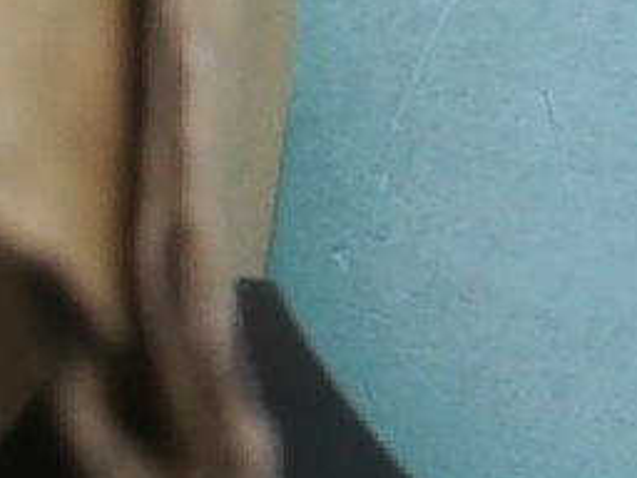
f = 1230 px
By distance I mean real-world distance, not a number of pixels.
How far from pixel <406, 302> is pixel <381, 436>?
2.3cm

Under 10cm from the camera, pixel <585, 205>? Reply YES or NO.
NO

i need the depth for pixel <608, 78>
23.1cm

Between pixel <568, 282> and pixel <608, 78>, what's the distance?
3.8cm

